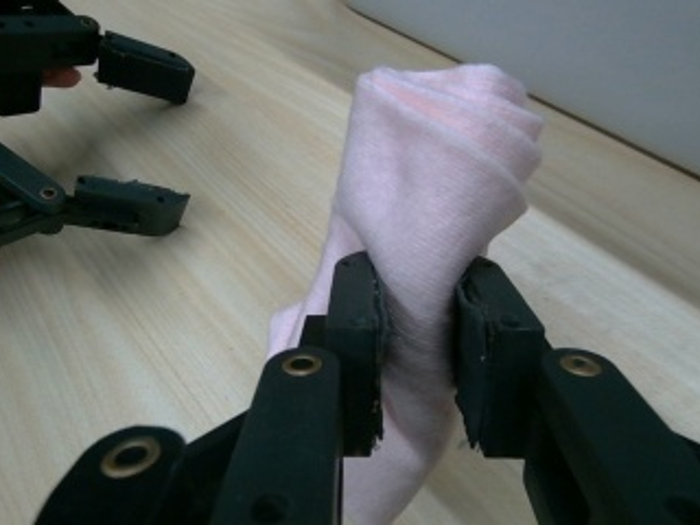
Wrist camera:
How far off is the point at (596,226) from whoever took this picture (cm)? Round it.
16
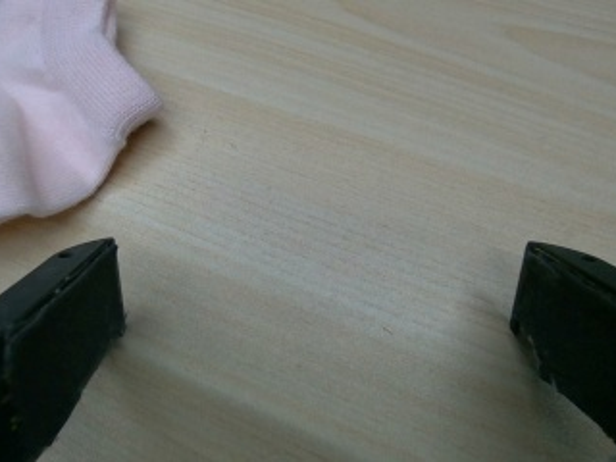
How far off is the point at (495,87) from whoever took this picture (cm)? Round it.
14
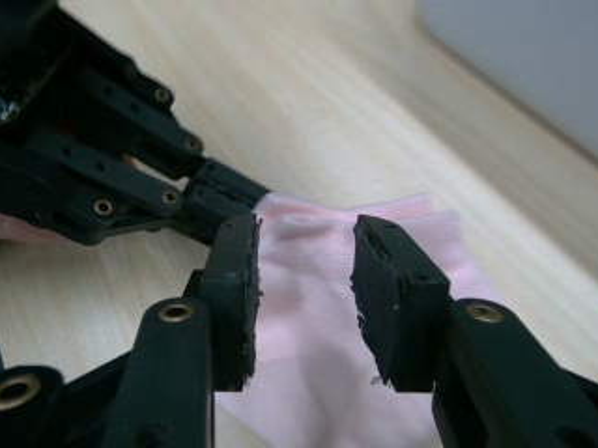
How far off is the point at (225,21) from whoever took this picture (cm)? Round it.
24
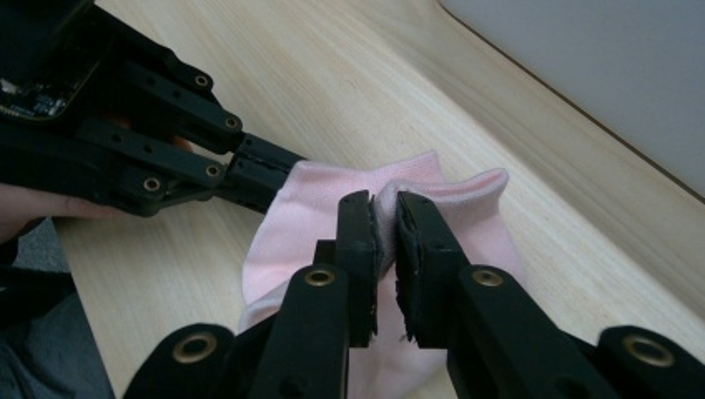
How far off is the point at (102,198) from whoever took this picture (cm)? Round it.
13
